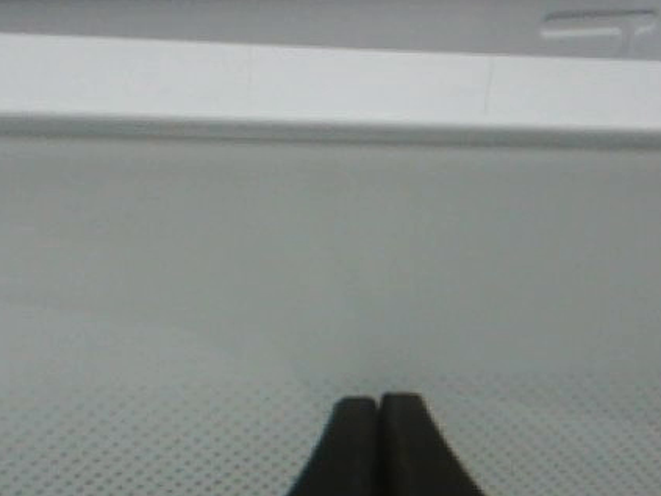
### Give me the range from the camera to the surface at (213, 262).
11.4 centimetres.

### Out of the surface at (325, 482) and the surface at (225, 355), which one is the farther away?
The surface at (225, 355).

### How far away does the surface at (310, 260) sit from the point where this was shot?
11.4 centimetres.

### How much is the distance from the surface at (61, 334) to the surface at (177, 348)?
1.7 centimetres.

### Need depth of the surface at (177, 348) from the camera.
12.0 centimetres.

